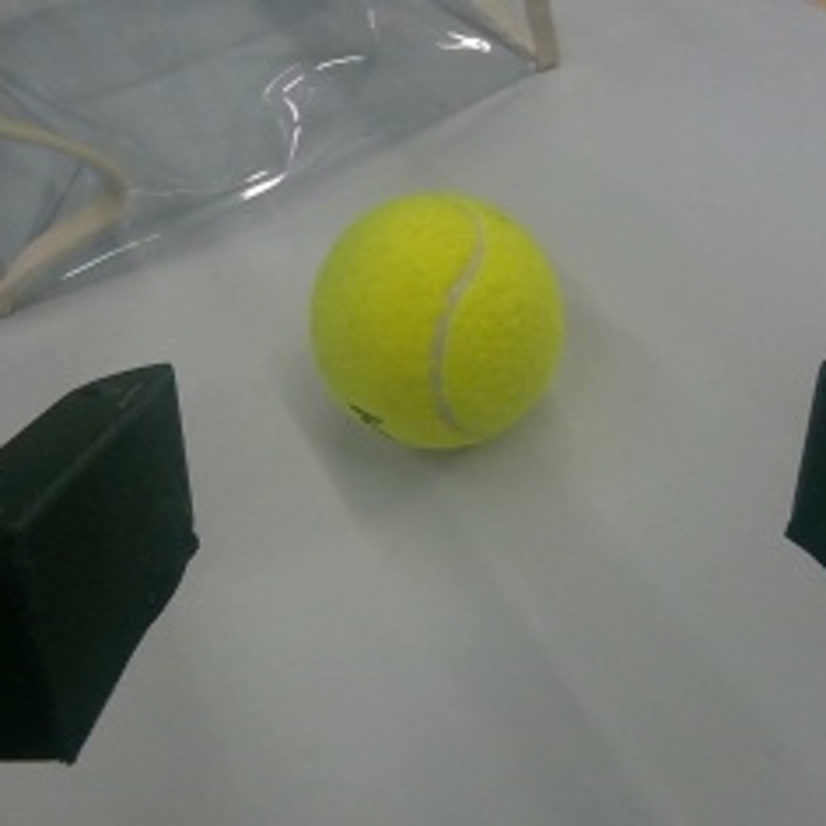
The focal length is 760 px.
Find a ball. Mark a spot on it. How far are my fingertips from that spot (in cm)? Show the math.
Where the fingertips would meet: pixel (499, 464), depth: about 11.2 cm
Ball: pixel (435, 316), depth: about 17.7 cm
Forward = object depth - fingertip depth = 17.7 - 11.2 = 6.5 cm
Right of the fingertips: about -1.0 cm
Down from the fingertips: about -3.0 cm
Total distance = sqrt(forward^2 + right^2 + down^2) = sqrt(6.5^2 + (-1.0)^2 + (-3.0)^2) = 7.2 cm
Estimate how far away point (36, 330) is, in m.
0.26
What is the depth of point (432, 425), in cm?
19.0
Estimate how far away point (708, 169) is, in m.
0.28
